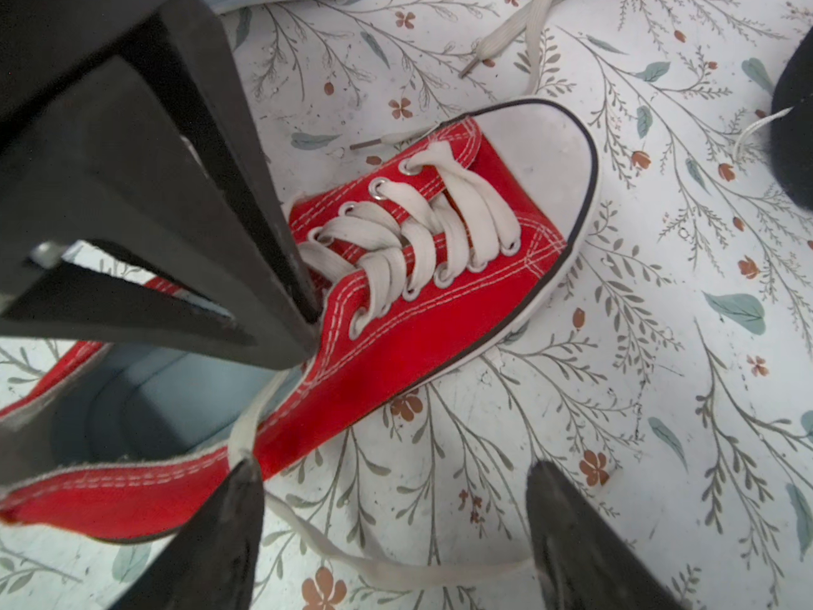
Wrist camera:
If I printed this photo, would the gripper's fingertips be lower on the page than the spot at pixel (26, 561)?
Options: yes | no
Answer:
no
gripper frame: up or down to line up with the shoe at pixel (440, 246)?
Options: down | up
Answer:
up
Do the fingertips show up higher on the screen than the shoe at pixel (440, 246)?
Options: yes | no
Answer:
no
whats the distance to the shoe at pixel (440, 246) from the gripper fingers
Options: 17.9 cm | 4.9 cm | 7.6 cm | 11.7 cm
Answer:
7.6 cm
